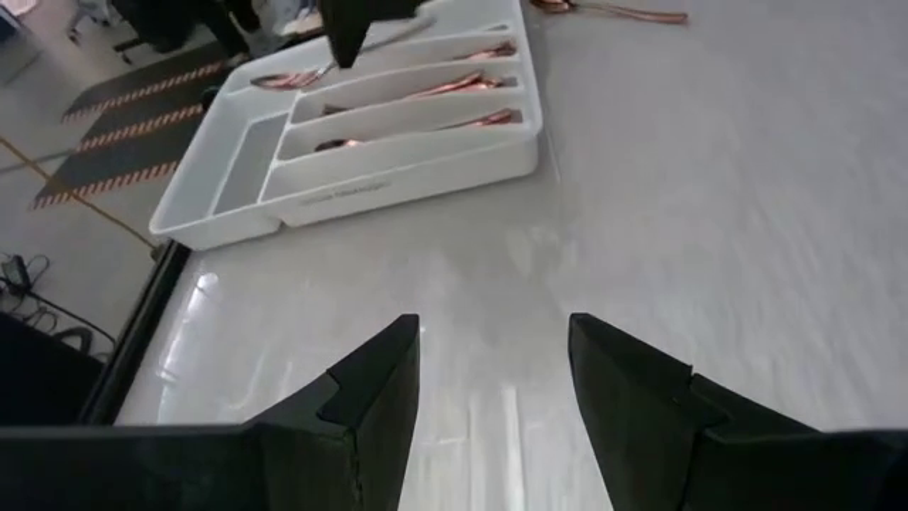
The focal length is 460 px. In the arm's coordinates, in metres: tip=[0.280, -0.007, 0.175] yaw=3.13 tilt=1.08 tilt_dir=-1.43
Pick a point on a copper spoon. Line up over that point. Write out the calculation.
Copper spoon: pixel (502, 115)
Going straight down, the gripper lands at: (576, 509)
Gap right in the picture ≈ -0.011 m
Gap up in the picture ≈ 0.333 m
Picture right, in the arm's axes = (cos(yaw), sin(yaw)) = (cos(3.13), sin(3.13)) = (-1.000, 0.012)
Picture up, in the arm's axes = (-sin(yaw), cos(yaw)) = (-0.012, -1.000)
Move = gap right * picture right + gap up * picture up = -0.011 * (-1.000, 0.012) + 0.333 * (-0.012, -1.000) = (0.007, -0.333) m
Goal = tip + move = (0.280, -0.007) + (0.007, -0.333) = (0.287, -0.340) m
Length of the move = sqrt(0.007^2 + (-0.333)^2) = 0.333 m
Lined up to begin with (within 0.02 m)? 0.333 >= 0.02, so no
